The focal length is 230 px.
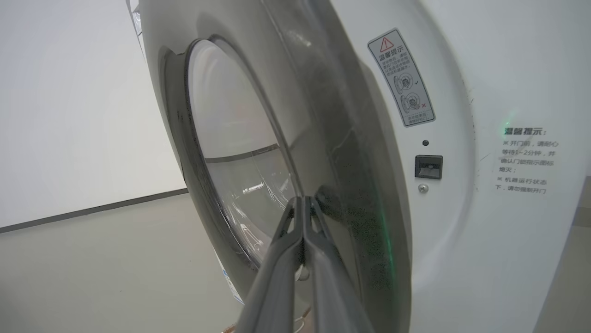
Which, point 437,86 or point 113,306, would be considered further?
point 113,306

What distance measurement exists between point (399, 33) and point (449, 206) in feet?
0.50

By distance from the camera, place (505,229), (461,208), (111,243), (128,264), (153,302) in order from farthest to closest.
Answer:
(111,243) > (128,264) > (153,302) > (461,208) > (505,229)

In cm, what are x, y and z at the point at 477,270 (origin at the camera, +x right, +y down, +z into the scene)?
(15.7, 9.0, 18.6)

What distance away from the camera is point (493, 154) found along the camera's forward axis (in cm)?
15.3

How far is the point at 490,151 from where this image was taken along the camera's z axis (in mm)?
154

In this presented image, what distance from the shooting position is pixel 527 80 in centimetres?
12.8

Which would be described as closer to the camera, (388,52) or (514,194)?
(514,194)

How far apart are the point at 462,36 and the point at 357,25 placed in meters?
0.08

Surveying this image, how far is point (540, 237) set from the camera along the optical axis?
0.15 m

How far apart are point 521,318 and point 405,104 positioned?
0.20 meters

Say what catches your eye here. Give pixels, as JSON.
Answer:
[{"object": "blank white wall", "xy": [69, 93]}]

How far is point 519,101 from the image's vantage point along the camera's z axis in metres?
0.13

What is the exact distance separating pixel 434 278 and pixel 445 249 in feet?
0.12

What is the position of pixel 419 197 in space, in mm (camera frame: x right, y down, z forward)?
(120, 32, 213)

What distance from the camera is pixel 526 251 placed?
157 millimetres

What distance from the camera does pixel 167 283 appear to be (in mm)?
789

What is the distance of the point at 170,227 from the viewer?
113.8 centimetres
